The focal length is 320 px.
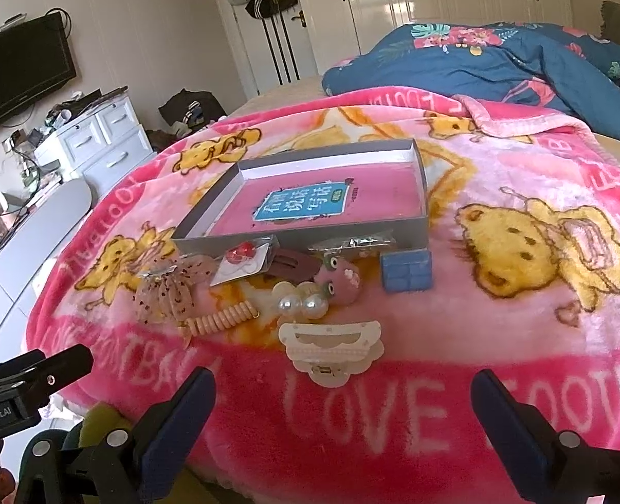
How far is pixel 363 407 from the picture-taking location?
193 mm

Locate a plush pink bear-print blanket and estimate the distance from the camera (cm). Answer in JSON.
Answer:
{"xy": [578, 357], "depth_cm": 16.2}

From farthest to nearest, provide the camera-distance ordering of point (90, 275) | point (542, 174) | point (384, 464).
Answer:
1. point (90, 275)
2. point (542, 174)
3. point (384, 464)

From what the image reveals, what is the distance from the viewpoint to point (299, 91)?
1.307 meters

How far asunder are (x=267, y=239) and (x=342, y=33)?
107.02 inches

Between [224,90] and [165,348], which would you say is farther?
[224,90]

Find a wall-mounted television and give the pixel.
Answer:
(11, 75)

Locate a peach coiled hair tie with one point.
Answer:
(220, 319)

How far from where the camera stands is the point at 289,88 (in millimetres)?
1449

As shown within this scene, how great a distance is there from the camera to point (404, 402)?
0.605ft

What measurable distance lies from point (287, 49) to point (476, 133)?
3.152 m

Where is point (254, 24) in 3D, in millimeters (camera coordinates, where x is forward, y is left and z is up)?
(2741, 671, 2480)

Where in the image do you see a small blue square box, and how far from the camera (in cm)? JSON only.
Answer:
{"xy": [406, 268], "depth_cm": 25.2}

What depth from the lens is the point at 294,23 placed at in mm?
2656

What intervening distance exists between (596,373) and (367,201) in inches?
12.53

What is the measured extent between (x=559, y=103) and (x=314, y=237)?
678mm

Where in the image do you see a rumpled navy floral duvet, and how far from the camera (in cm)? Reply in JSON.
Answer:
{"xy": [490, 59], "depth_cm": 52.9}

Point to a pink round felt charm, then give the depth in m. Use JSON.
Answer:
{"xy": [343, 277], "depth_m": 0.261}

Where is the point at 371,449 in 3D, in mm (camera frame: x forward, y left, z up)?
(172, -37, -127)

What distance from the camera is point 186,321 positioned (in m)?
0.268

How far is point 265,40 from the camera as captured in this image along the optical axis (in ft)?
9.382

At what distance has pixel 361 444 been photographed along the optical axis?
17.6cm

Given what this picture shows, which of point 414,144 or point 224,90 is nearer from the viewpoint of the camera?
point 414,144
